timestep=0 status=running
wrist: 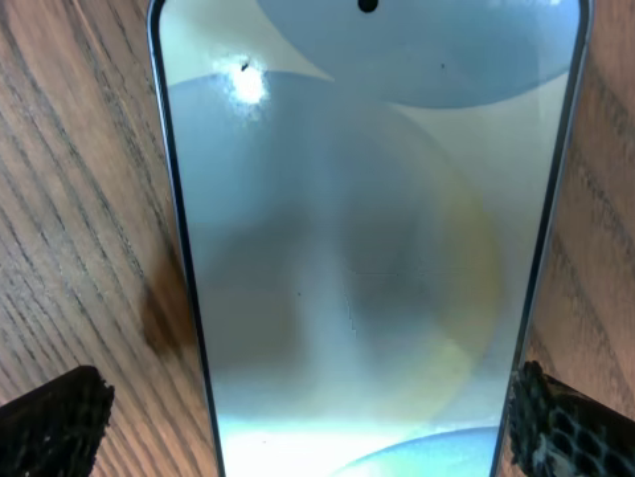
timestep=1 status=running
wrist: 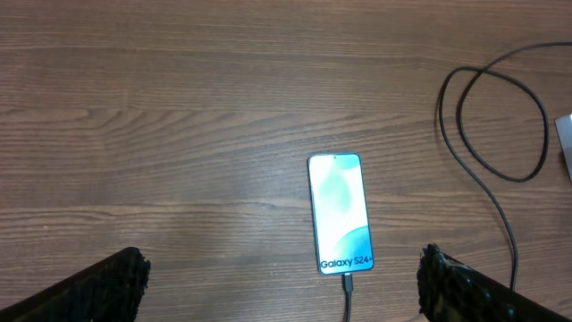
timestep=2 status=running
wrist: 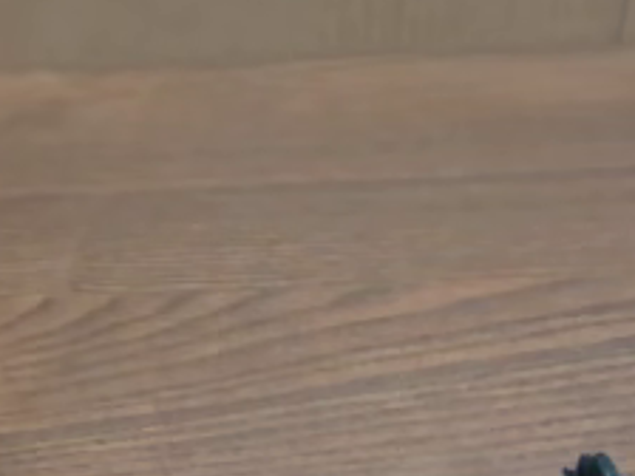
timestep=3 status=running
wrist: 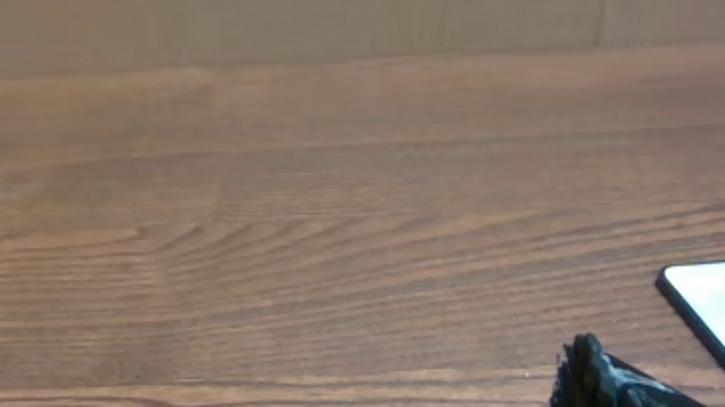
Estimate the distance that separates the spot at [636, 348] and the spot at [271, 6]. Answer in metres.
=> Roughly 0.41m
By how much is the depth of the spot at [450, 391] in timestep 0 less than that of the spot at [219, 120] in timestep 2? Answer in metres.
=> 0.44m
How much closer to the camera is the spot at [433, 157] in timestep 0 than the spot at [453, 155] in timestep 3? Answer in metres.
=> 0.39m
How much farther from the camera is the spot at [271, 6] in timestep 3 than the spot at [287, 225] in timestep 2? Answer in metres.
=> 0.13m
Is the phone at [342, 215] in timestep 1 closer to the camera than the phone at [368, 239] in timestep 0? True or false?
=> False
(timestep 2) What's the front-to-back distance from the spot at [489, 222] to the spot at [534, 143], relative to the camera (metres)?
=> Roughly 0.07m
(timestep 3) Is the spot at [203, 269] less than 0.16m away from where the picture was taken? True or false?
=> False
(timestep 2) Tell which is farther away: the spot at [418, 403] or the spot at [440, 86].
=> The spot at [440, 86]
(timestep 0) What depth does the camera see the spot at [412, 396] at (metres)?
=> Roughly 0.10m
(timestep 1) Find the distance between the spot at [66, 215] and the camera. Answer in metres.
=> Roughly 0.34m
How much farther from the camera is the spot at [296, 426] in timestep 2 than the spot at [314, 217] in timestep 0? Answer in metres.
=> 0.26m
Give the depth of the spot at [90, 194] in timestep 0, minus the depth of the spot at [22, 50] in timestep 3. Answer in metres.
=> -0.48m
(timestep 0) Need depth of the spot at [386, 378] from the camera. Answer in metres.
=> Roughly 0.10m
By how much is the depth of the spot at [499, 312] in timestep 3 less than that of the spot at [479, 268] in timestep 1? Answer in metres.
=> 0.07m
